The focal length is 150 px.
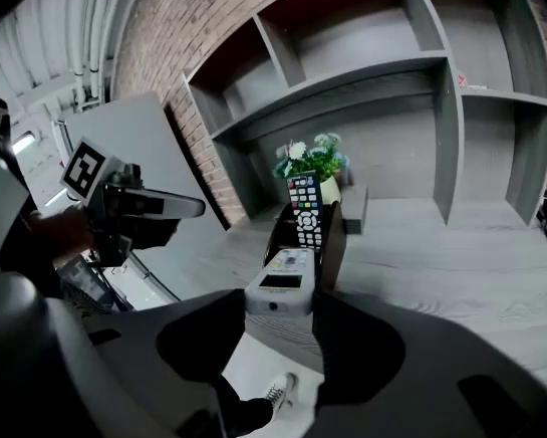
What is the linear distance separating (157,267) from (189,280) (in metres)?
0.403

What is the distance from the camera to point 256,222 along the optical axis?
568 mm

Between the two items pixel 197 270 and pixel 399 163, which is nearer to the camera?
pixel 399 163

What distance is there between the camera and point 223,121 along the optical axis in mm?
480

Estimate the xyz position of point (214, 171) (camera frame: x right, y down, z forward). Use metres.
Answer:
(-0.327, -0.262, 0.789)

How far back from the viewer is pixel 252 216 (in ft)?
1.996

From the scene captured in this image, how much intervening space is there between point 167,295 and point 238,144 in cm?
82.9

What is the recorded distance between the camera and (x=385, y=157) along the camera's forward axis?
0.337 m

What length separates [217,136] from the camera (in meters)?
0.440

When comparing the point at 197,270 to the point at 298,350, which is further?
the point at 197,270

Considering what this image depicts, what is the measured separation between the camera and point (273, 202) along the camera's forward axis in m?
0.668

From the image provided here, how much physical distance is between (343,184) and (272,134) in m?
0.290

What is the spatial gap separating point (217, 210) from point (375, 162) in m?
0.954

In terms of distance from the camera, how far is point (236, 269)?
1.267ft

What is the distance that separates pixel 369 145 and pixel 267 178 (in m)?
0.388

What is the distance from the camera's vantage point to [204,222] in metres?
0.855

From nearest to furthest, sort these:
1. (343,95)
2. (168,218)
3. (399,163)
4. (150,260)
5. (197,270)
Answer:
(168,218), (343,95), (399,163), (197,270), (150,260)

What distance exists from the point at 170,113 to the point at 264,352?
3.778 ft

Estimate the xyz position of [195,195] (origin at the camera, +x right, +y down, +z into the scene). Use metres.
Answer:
(-0.444, -0.133, 0.804)

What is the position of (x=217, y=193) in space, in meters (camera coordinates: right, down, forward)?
(-0.346, -0.157, 0.900)

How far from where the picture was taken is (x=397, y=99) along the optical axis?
238mm

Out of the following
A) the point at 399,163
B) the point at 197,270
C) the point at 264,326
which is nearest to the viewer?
the point at 264,326

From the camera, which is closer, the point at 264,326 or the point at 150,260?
the point at 264,326
